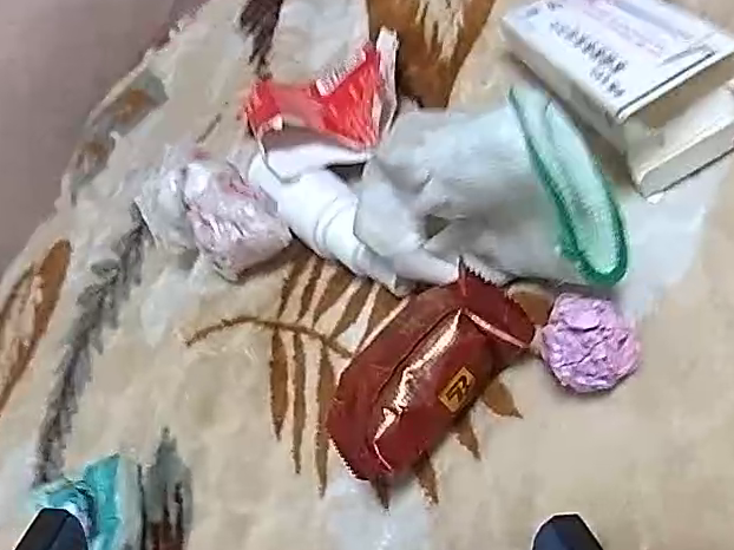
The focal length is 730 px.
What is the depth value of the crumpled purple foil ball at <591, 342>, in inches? about 7.5 in
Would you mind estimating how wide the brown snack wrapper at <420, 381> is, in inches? about 1.5 in
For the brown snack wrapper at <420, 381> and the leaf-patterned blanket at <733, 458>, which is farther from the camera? the brown snack wrapper
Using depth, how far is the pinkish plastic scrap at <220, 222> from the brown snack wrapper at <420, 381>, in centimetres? about 12.9 cm
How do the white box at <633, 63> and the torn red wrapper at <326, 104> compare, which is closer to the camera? the white box
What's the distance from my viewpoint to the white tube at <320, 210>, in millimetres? about 287 mm
